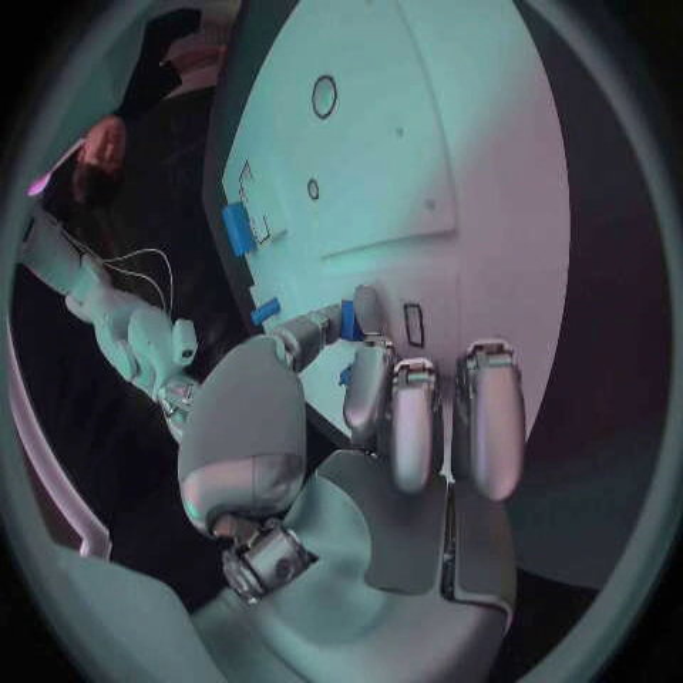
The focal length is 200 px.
How far does pixel (416, 178) lie from the point of view of this shot in millimetres? Tell me briefly.

Roughly 72 millimetres.

camera to pixel (238, 175) distance pls
(in millimetres) Answer in a sentence.

Pixel (238, 175) sits about 202 millimetres away.

Could you tell me how far apart pixel (272, 279) and pixel (335, 199) really are in millimetres? Tell me briefly.

About 158 millimetres apart.

Could you tell me how far apart pixel (401, 283) and pixel (360, 198) really are in millimetres? Answer in a sentence.

I'd say 45 millimetres.

Compute the depth of pixel (360, 198) in camera coordinates. (in millimetres) Tell me briefly.

97 millimetres.

What depth does the camera see pixel (335, 199) at in millimetres? Tell me briefly.

Roughly 110 millimetres.

